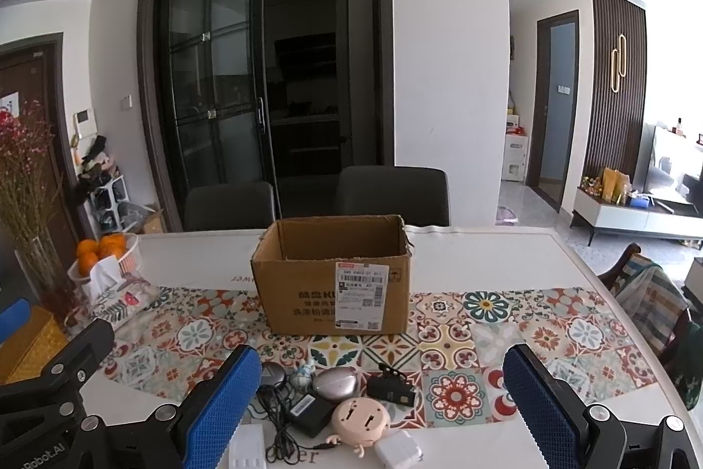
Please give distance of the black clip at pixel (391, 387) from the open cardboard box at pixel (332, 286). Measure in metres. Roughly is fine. roughly 0.17m
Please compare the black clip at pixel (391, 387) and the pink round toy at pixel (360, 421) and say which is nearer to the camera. the pink round toy
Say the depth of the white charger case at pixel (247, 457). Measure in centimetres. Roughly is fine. roughly 31cm
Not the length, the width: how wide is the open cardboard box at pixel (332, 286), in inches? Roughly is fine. roughly 9in
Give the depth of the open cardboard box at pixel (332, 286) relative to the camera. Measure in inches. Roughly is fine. roughly 18in
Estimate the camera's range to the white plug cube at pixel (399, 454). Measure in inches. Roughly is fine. roughly 12in
